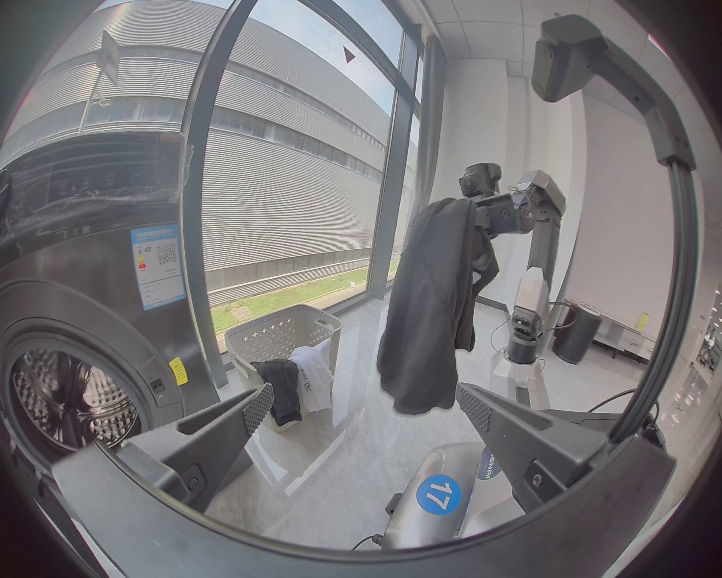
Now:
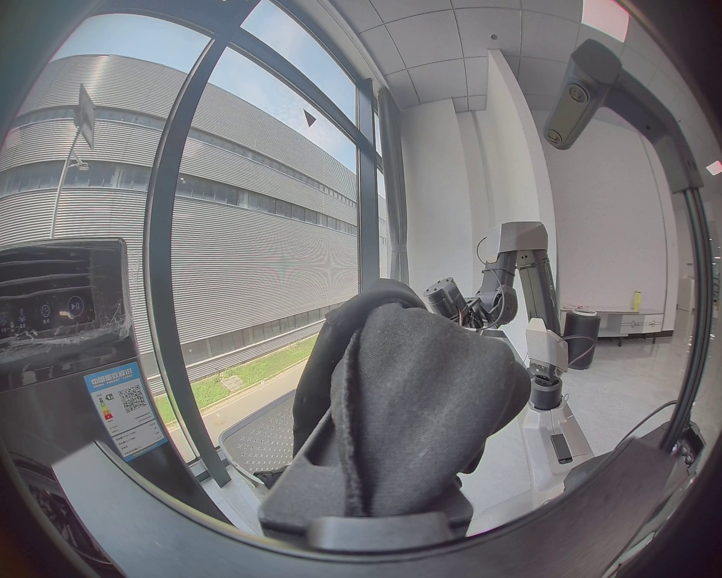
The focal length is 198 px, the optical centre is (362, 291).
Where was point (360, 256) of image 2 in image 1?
[380, 199]
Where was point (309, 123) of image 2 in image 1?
[348, 60]
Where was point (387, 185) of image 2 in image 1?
[421, 133]
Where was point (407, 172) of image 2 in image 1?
[444, 125]
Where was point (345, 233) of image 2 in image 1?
[370, 178]
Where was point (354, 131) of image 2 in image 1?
[395, 74]
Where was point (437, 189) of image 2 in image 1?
[473, 148]
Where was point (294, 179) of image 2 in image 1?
[325, 113]
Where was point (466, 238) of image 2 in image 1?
hidden
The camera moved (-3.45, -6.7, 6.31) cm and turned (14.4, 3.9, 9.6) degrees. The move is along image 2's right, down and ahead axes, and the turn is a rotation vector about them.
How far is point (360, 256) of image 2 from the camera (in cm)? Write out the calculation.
Match in image 1: (380, 199)
Lens distortion: small
With the camera's turn undone = (380, 199) rotated by (-14.4, -3.9, -9.6) degrees = (355, 254)
Shift in x = 355 - 360 = -5 px, too small to triangulate
Depth ≈ 153.4 cm
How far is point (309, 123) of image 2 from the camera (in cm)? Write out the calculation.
Match in image 1: (348, 60)
Lens distortion: too large to triangulate
Depth ≈ 97.8 cm
